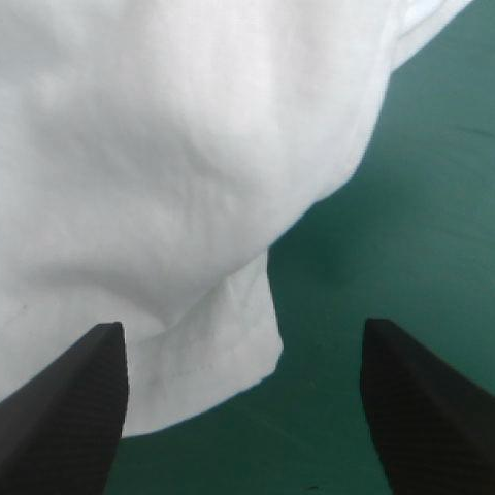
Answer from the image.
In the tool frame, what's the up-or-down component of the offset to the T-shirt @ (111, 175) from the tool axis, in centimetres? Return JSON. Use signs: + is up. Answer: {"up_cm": 3.9}
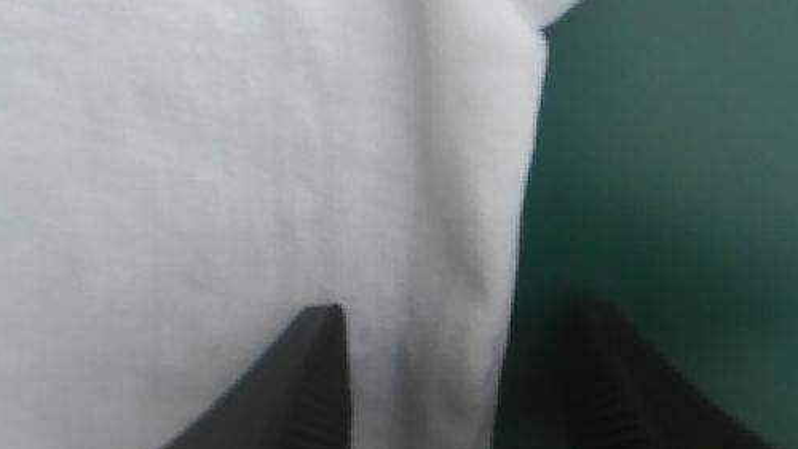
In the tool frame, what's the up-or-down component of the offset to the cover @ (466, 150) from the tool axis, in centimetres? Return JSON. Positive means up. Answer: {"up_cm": 3.2}
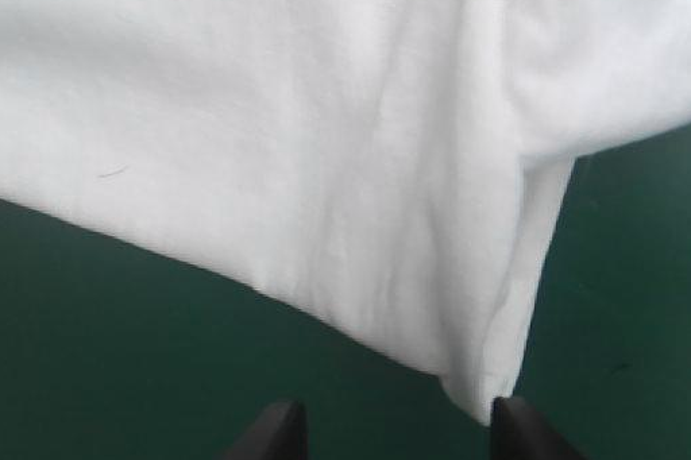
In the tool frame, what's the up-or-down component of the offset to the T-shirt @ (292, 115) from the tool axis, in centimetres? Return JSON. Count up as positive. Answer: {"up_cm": 5.2}
